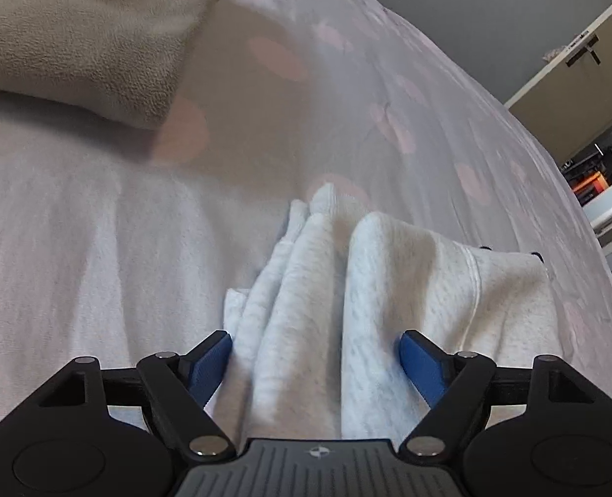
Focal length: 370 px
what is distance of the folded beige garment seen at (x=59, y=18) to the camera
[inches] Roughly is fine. 6 inches
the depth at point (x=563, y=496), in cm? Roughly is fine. 4 centimetres
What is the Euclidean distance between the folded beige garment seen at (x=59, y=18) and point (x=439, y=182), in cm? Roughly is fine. 39 centimetres
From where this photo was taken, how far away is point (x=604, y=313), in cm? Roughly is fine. 60 centimetres
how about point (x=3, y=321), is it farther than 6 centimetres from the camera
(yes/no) yes
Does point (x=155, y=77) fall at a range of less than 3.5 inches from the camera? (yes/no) no
